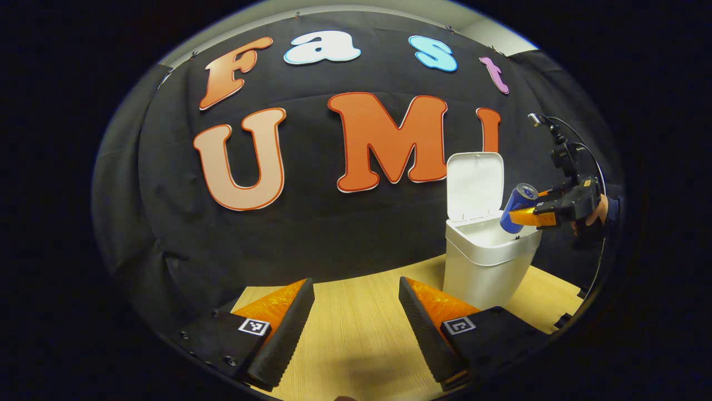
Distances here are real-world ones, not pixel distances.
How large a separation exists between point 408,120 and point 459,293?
0.55 m

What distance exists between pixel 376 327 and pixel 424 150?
61.3cm

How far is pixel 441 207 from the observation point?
0.57 meters

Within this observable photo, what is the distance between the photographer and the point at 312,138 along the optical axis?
1.395 feet

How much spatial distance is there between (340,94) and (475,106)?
0.51 metres

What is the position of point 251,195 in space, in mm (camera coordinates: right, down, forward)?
(-291, -28, 438)

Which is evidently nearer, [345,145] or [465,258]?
[465,258]

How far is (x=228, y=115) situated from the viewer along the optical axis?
36.1 cm

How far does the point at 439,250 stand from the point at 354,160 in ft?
1.72

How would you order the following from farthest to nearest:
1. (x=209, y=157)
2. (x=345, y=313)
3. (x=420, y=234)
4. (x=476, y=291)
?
(x=420, y=234)
(x=345, y=313)
(x=209, y=157)
(x=476, y=291)

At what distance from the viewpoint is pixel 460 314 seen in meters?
0.07

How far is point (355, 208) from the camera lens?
51.3 cm

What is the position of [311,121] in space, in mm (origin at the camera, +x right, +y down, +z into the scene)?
(-116, -244, 410)

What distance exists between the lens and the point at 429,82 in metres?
0.42

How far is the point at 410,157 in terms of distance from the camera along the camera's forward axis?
0.49 metres

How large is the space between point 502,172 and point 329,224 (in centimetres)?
55.7

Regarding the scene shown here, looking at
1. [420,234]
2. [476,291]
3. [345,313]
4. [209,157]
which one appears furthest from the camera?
[420,234]

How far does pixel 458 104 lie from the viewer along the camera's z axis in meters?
0.46

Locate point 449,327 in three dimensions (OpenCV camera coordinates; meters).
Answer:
(0.046, 0.069, 0.058)

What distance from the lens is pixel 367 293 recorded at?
22.03 inches

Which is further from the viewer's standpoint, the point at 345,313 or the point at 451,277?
the point at 345,313

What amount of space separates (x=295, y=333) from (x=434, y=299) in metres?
0.10

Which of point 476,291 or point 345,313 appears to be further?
point 345,313
